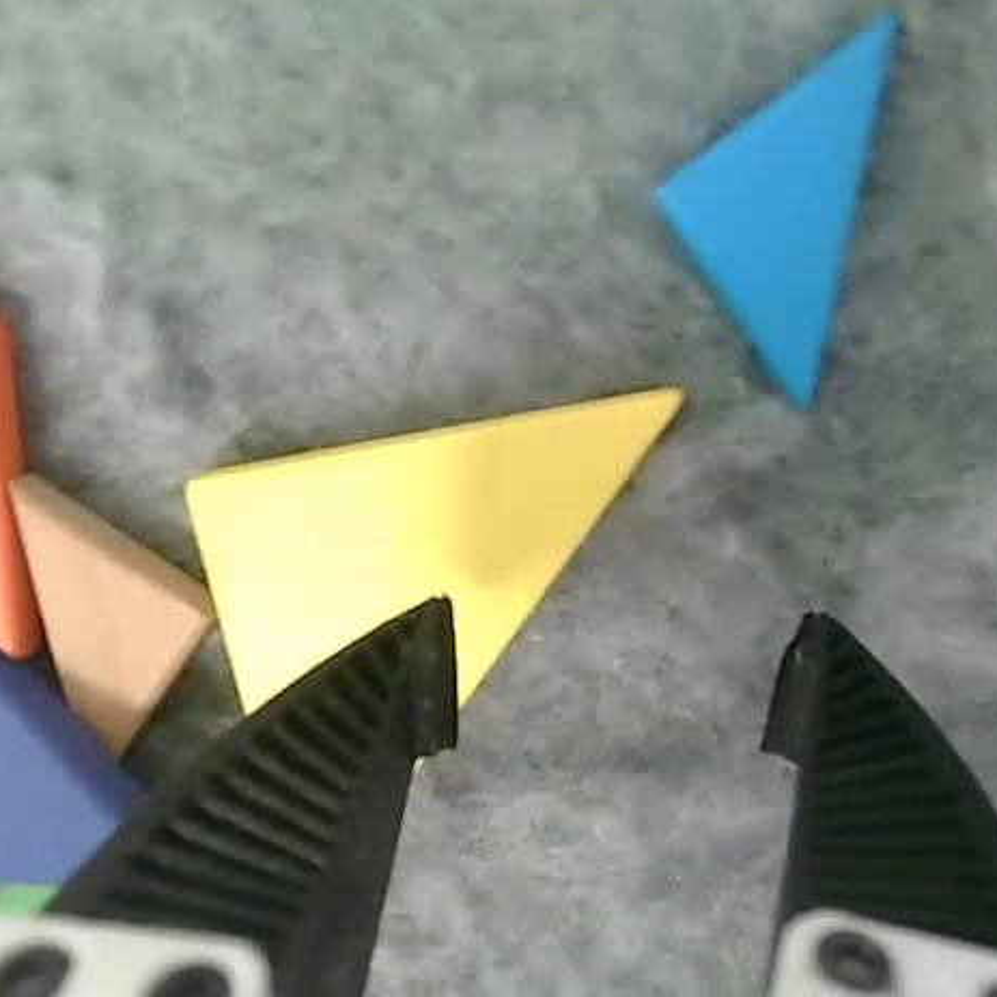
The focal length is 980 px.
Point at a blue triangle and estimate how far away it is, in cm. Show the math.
Position in the image: (791, 201)
Opposite edges: (674, 171), (854, 212)
Size in the image = sqrt((854 - 674)^2 + (212 - 171)^2) = 185 px
Physical size: about 2.3 cm
Distance = focal length * physical size / size in the image = 980 * 2.3 / 185 = 12.2 cm
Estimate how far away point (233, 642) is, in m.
0.14
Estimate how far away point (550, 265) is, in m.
0.13
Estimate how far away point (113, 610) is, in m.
0.14
